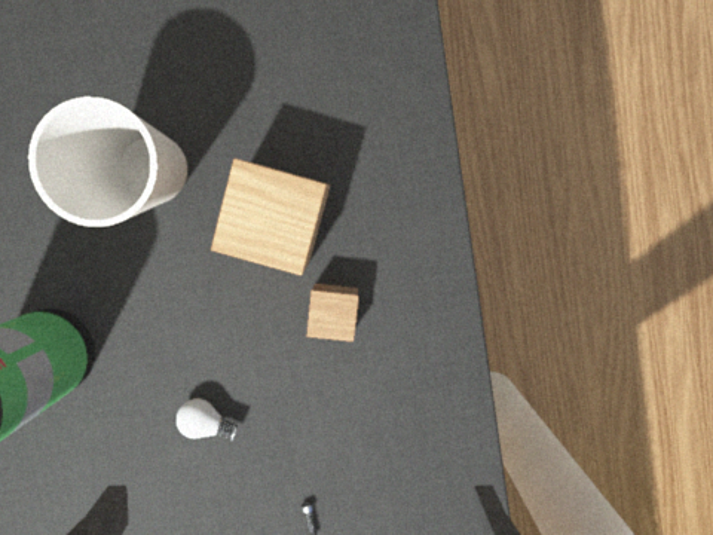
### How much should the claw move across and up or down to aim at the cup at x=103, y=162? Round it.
Jog 15 centimeters to the left and 9 centimeters up.

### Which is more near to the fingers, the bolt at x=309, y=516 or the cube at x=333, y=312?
The cube, it's closer.

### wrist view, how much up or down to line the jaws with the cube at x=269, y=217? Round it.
Nudge it 6 centimeters up.

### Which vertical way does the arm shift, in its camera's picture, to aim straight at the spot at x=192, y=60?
Up from the camera's view.

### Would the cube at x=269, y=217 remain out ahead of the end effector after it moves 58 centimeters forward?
no

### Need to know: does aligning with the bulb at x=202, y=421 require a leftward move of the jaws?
yes

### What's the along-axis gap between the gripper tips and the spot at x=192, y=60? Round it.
Approx. 31 centimeters.

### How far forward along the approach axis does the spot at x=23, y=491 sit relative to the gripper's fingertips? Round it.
30 centimeters or so.

